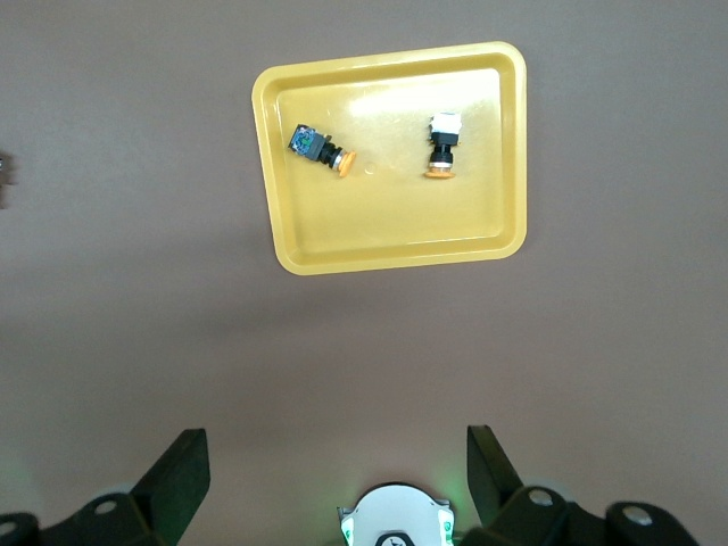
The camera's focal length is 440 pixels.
Looking at the surface at column 17, row 299 and the surface at column 149, row 522, the camera sits closer to the surface at column 149, row 522.
The range from the camera to the surface at column 700, row 91 is 21.2 inches.
The difference in camera distance, the surface at column 374, row 379 minus the surface at column 463, row 75, is 4.8 inches.
The surface at column 576, row 275 has a depth from the camera of 24.0 inches.
Looking through the camera, the surface at column 124, row 445 is about 28.3 inches away.
